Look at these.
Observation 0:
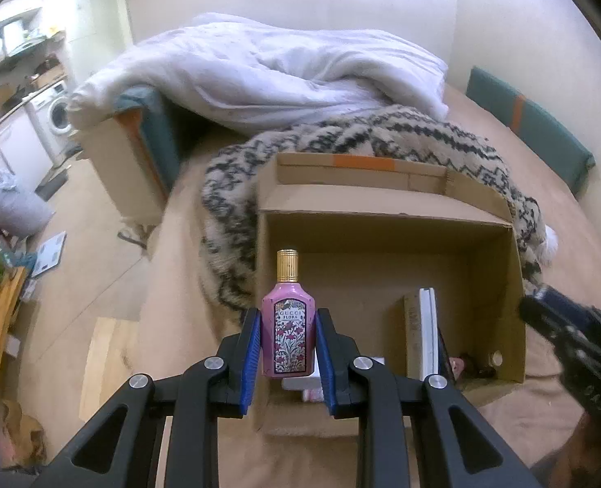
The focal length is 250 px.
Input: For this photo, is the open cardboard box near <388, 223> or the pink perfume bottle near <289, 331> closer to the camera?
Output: The pink perfume bottle.
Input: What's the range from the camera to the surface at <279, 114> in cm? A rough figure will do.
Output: About 48 cm.
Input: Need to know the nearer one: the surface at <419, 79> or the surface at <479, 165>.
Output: The surface at <479, 165>.
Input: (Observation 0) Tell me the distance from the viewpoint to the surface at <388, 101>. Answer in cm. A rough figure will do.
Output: About 60 cm.
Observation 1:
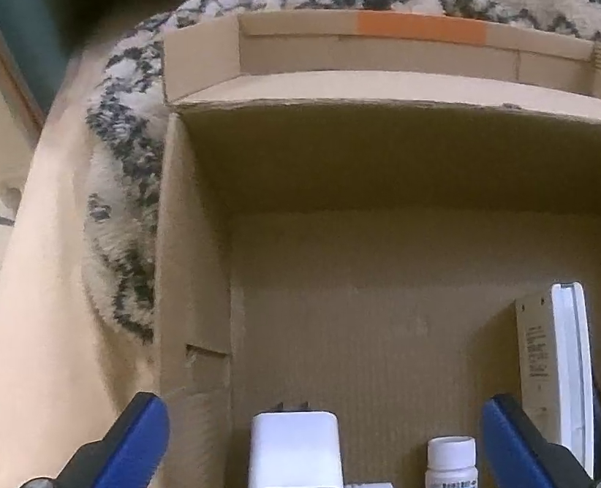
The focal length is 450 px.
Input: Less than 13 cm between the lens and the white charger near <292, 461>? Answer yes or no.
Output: No.
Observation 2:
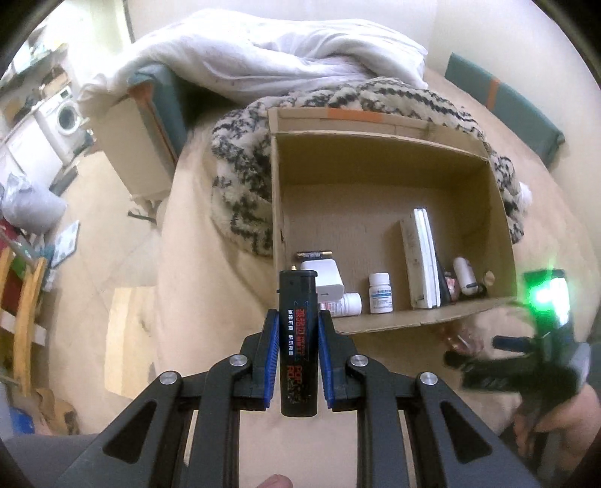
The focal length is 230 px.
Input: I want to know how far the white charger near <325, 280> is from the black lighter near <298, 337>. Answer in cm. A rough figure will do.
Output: About 13 cm.
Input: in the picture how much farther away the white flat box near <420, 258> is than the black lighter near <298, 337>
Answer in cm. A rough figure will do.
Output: About 14 cm.
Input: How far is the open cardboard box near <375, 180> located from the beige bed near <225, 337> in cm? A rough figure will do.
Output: About 28 cm.
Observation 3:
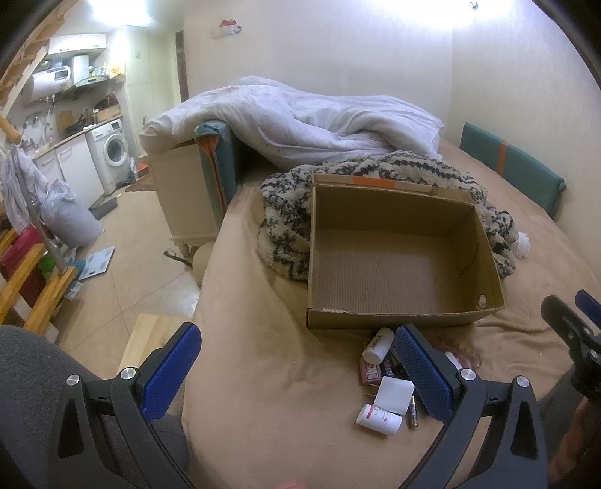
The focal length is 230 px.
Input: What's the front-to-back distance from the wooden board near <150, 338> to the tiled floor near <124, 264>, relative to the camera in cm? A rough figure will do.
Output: About 47 cm.
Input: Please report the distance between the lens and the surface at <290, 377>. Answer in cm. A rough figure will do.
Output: About 26 cm.
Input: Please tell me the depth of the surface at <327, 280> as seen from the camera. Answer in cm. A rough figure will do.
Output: About 36 cm.
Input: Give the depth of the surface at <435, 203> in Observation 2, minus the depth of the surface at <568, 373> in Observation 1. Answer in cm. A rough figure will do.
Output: 13 cm.
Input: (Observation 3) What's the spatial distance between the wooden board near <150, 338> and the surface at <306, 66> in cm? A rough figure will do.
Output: About 183 cm.
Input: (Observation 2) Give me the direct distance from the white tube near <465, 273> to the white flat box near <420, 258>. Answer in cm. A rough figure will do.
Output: About 8 cm.
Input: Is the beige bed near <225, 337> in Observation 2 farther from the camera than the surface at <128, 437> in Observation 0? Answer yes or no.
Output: Yes.
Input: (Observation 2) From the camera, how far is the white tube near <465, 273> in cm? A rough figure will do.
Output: About 25 cm.
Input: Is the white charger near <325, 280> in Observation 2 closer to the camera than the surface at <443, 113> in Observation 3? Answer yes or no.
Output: Yes.
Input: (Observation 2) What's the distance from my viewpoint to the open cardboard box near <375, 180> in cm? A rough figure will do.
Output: About 30 cm.
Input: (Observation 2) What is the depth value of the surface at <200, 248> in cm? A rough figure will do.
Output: About 31 cm.
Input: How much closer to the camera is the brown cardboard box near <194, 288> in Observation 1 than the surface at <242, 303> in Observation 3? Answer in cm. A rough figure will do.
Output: 18 cm.
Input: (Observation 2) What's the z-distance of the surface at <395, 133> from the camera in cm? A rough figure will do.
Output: About 36 cm.
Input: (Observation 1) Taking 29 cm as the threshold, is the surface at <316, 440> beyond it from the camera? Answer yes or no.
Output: No.
